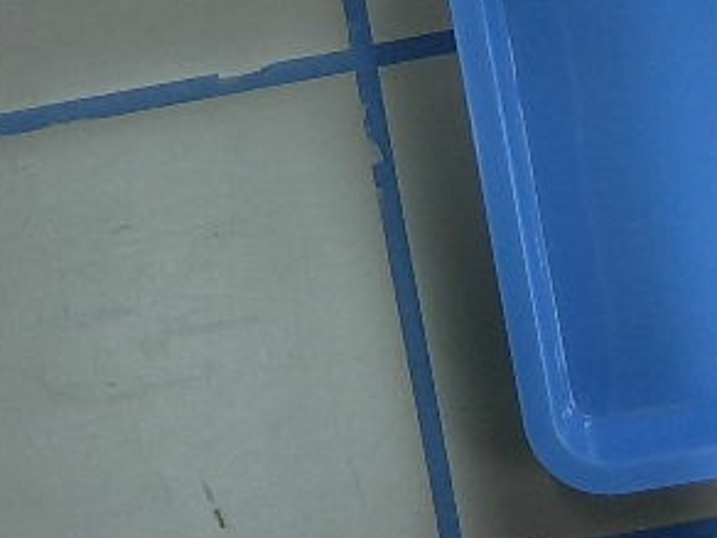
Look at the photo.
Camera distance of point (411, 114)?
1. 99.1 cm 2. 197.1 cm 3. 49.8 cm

3.

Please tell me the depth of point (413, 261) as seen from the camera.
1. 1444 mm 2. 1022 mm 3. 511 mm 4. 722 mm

3.

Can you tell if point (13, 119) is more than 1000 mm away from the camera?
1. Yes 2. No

2.

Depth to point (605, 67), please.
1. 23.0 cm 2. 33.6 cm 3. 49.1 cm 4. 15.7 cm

3.

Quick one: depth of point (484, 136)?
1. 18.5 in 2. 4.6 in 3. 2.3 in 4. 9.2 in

1.

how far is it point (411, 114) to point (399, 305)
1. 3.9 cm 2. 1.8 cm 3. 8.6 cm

3.

